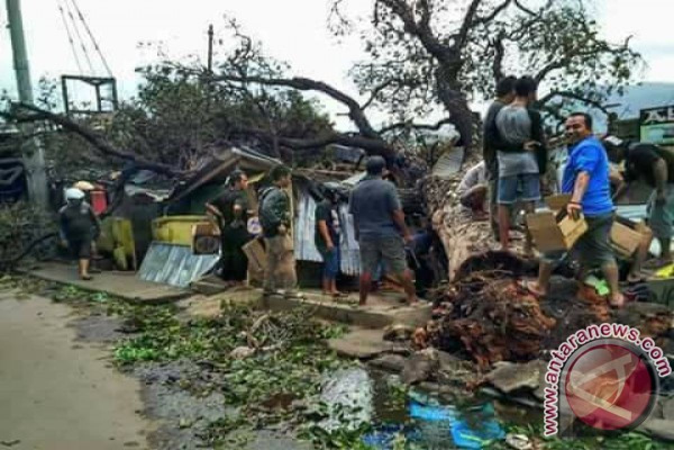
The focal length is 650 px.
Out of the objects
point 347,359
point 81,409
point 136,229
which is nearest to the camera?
point 81,409

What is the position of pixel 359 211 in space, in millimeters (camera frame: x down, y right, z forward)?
(-145, 250, 7078)

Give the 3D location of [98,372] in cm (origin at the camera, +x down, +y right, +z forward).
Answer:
(142, -229, 620)

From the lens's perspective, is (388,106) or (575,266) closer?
(575,266)

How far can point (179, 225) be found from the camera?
1152cm

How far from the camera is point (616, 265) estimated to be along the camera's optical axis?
17.4 ft

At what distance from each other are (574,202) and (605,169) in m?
0.42

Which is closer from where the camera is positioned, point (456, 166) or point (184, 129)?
point (456, 166)

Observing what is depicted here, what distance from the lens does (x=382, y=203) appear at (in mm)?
6949

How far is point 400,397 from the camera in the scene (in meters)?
4.98

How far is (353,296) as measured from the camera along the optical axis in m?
8.40

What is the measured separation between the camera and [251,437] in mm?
4395

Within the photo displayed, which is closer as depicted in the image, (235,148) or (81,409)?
(81,409)

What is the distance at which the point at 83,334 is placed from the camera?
7.86m

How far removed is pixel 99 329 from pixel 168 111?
6.45m

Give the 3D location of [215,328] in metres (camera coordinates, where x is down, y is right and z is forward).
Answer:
(1.19, -1.40, 7.48)

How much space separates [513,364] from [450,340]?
29.1 inches

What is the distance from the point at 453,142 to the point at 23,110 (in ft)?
30.0

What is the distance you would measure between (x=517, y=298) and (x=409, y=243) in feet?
11.6

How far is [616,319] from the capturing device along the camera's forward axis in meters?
5.18

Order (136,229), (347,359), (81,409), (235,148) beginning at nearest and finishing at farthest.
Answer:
(81,409) → (347,359) → (235,148) → (136,229)

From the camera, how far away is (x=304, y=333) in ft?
22.1

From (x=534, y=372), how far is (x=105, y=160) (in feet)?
45.4
